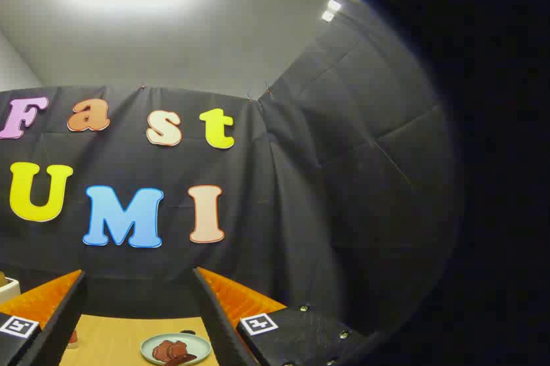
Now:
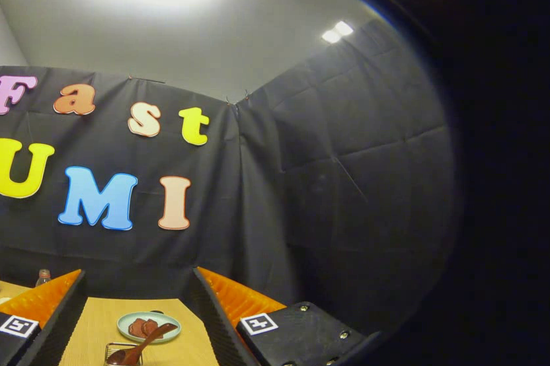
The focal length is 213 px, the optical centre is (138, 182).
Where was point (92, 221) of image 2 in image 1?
[119, 240]
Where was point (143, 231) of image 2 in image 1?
[174, 247]
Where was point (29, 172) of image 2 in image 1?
[49, 195]
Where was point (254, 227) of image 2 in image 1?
[294, 232]
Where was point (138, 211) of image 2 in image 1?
[167, 226]
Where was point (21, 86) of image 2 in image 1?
[33, 108]
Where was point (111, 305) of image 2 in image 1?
[137, 327]
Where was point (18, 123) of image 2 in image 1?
[33, 145]
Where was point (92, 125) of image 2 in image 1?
[110, 140]
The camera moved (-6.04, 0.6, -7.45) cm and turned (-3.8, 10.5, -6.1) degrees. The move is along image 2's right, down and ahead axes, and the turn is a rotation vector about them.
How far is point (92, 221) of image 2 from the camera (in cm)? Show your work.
Same point in image 1: (119, 240)
Lens distortion: too large to triangulate
Estimated depth ~ 93.6 cm
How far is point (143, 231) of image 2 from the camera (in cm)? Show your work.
Same point in image 1: (174, 247)
Lens distortion: too large to triangulate
Estimated depth ~ 97.2 cm
